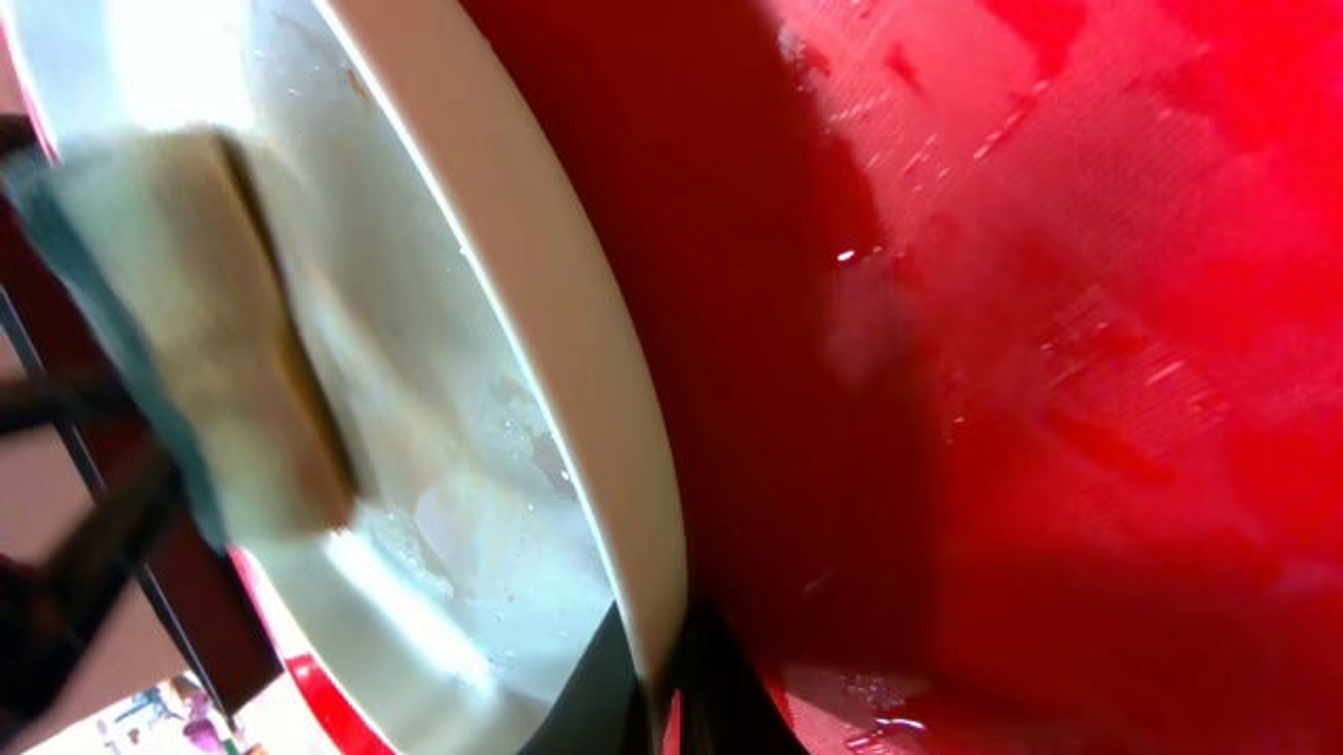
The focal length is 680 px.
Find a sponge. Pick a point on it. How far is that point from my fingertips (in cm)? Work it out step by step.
Where the fingertips would meet: pixel (664, 625), depth ≈ 9.5 cm
Sponge: pixel (137, 212), depth ≈ 11.2 cm
Ahead = object depth - fingertip depth = 11.2 - 9.5 = 1.7 cm
Right of the fingertips ≈ -8.7 cm
Down from the fingertips ≈ -6.2 cm
Total distance = sqrt(ahead^2 + right^2 + down^2) = sqrt(1.7^2 + (-8.7)^2 + (-6.2)^2) = 10.8 cm
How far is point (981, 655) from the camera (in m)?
0.07
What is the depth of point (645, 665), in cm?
7.1
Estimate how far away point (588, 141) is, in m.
0.07
